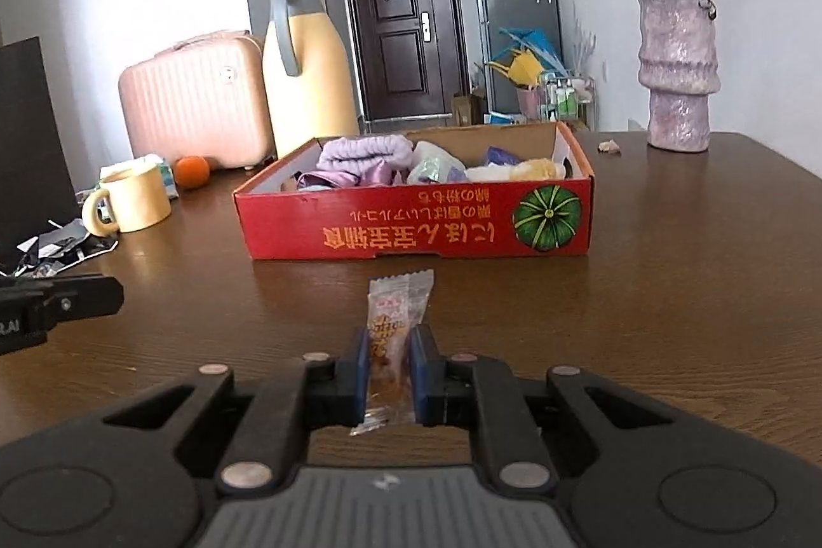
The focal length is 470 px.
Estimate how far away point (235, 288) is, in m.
0.42
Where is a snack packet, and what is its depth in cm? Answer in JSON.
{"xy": [388, 367], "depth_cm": 14.0}
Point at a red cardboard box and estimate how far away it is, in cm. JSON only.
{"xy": [466, 217], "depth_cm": 39.6}
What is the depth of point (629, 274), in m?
0.35
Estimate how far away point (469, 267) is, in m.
0.40
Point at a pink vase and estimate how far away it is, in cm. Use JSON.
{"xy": [678, 57], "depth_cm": 56.8}
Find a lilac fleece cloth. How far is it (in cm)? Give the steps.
Location: (342, 154)
Edges: (319, 158), (412, 152)
Size in the image = √((412 − 319)² + (158 − 152)²) = 93 px
Real size ≈ 10.8 cm
Depth = focal length × real size / size in the image = 470 × 10.8 / 93 = 54.6 cm
